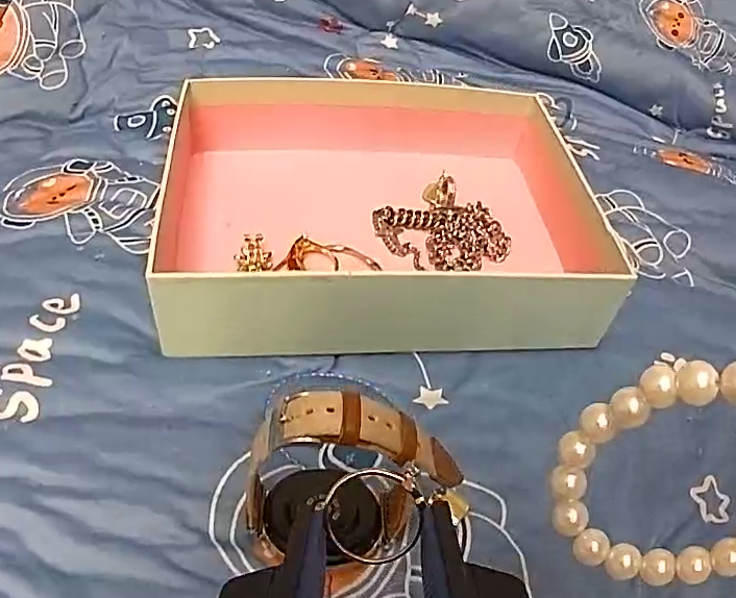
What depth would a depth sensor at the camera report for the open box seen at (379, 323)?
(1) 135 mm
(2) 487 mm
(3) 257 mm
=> (3) 257 mm
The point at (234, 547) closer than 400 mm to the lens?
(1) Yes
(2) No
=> (1) Yes
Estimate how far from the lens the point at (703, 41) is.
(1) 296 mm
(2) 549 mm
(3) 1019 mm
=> (2) 549 mm
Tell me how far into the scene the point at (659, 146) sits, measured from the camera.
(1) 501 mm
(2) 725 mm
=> (1) 501 mm
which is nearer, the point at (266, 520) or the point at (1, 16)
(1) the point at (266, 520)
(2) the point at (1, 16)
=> (1) the point at (266, 520)
